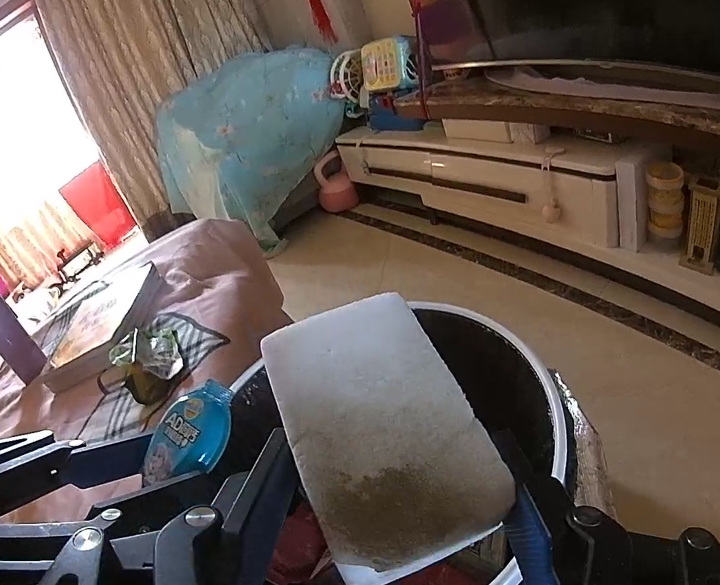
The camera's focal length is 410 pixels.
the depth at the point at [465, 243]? Approximately 115.2 cm.
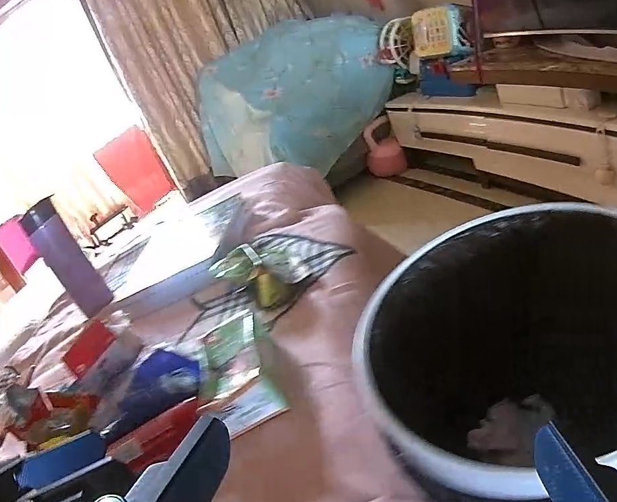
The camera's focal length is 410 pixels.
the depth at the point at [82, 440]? Approximately 16.1 cm.
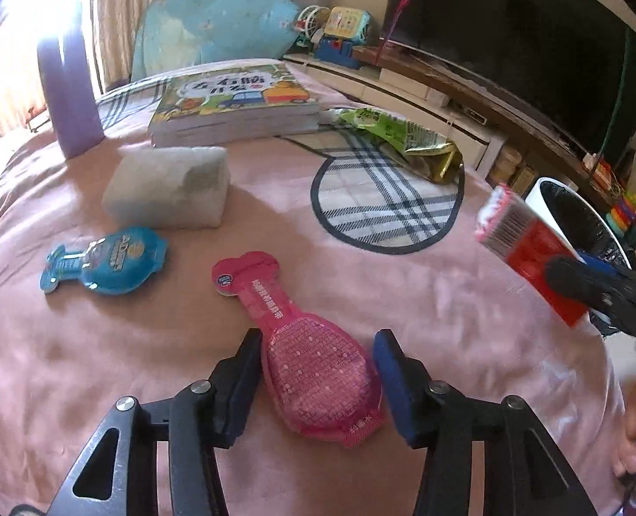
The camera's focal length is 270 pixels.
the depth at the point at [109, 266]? Approximately 11.7 cm.
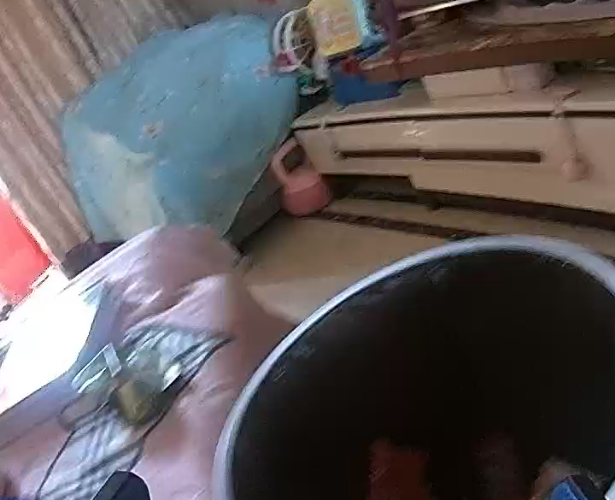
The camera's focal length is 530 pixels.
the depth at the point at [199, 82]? Approximately 165.2 cm.
